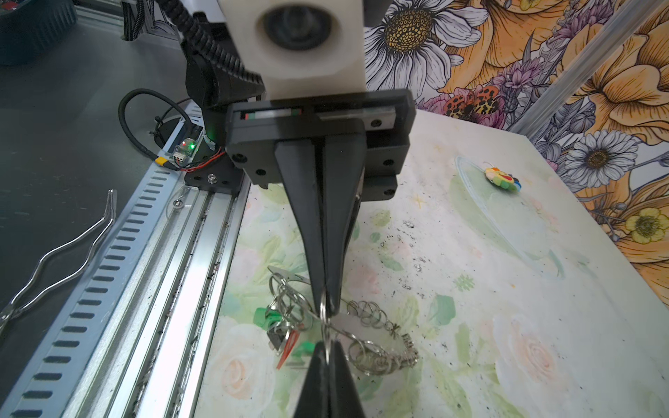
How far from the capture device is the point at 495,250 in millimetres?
378

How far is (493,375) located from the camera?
26.4 cm

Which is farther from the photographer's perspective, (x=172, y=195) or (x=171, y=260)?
(x=172, y=195)

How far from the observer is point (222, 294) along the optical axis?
25.0 cm

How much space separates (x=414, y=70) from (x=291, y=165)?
628 millimetres

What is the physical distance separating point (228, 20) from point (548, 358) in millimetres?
435

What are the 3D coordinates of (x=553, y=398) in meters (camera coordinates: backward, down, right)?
(-0.266, 0.188, 0.259)

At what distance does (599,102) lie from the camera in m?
0.555

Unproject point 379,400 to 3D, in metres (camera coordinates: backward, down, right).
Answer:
(-0.225, 0.161, 0.050)

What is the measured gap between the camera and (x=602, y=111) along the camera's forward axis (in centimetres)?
54.8

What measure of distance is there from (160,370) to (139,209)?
174 millimetres

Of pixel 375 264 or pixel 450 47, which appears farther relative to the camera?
pixel 450 47

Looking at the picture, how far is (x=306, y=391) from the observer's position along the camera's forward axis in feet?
0.214

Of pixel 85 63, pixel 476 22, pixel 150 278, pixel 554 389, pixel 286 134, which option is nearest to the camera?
pixel 286 134

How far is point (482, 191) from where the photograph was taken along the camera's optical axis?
1.518 ft

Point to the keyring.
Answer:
(376, 353)

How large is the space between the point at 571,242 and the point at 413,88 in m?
0.472

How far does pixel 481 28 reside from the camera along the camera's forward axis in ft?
1.731
